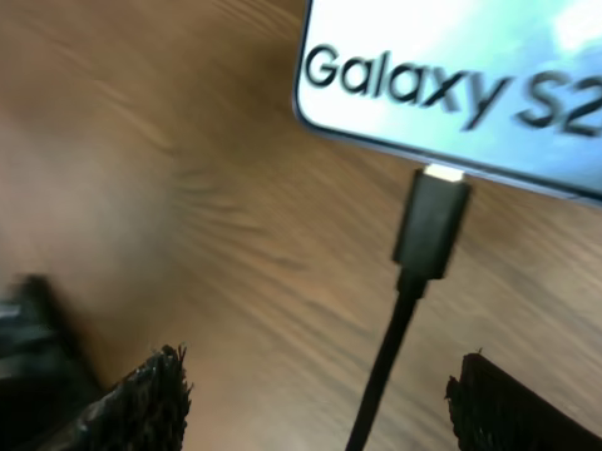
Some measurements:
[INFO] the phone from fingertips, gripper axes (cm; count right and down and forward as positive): [+3, -6, -1]
